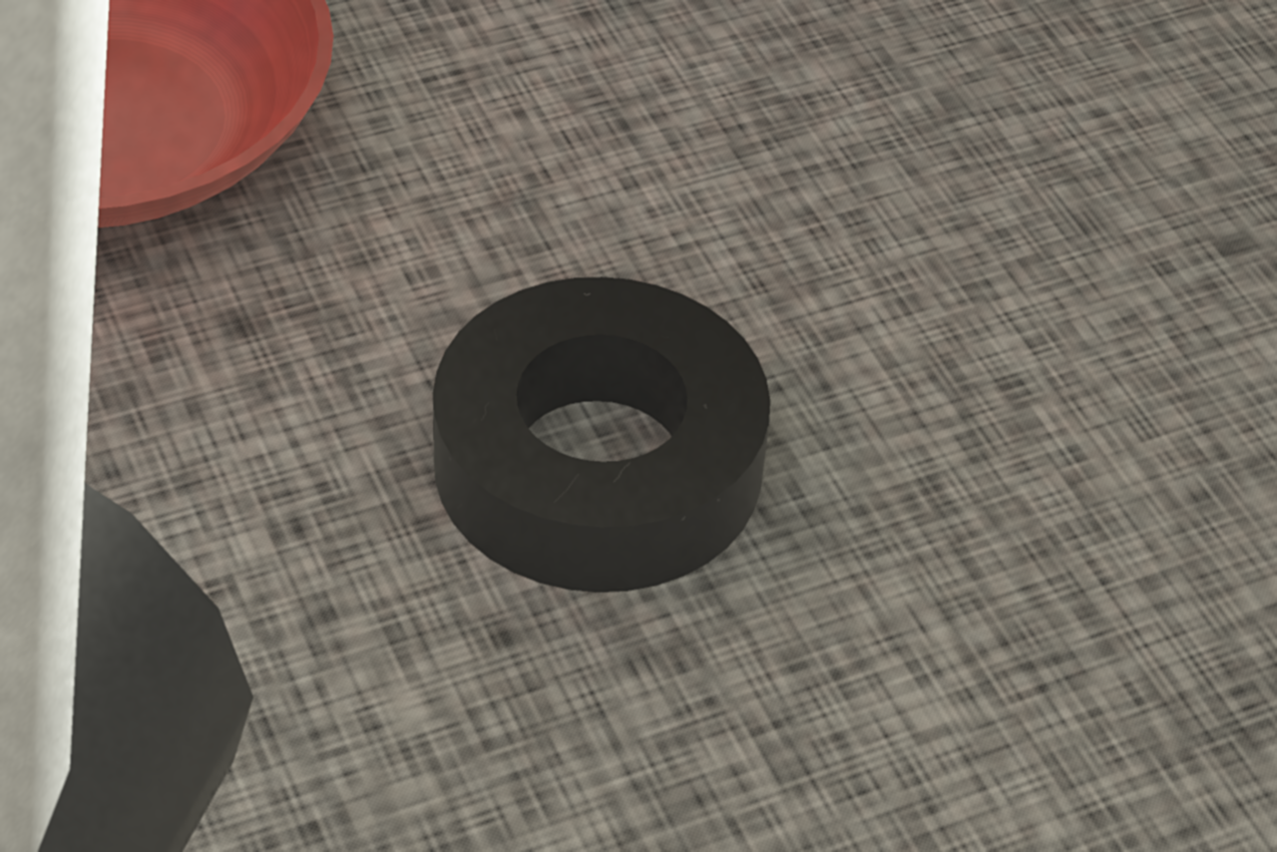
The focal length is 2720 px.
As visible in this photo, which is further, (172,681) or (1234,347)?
(1234,347)

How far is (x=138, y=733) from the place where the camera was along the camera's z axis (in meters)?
0.33

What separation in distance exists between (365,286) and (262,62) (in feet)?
0.20

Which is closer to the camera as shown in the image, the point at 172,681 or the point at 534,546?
the point at 172,681

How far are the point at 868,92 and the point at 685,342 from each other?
0.11 m

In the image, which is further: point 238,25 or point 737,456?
point 238,25

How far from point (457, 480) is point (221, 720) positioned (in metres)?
0.15

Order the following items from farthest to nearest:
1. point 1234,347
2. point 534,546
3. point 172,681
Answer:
1. point 1234,347
2. point 534,546
3. point 172,681

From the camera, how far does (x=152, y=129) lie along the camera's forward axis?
57.4 cm

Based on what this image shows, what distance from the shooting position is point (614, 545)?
1.615ft

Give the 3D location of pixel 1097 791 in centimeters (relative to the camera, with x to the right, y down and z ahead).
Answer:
(8.1, 6.4, 47.8)

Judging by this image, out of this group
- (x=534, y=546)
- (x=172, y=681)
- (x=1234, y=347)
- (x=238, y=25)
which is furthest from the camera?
(x=238, y=25)

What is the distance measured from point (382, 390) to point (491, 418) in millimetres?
37

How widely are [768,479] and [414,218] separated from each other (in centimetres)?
9.9

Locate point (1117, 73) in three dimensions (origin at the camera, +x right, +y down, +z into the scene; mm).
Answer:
(107, -79, 607)

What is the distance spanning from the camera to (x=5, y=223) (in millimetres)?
224

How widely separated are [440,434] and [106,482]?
0.217ft

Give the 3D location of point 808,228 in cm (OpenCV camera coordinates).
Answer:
(3.6, -4.1, 56.9)

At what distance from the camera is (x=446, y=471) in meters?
0.50

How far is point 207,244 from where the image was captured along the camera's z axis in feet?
1.83

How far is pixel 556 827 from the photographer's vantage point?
468 mm

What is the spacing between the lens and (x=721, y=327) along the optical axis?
1.714ft

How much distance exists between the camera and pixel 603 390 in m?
0.53
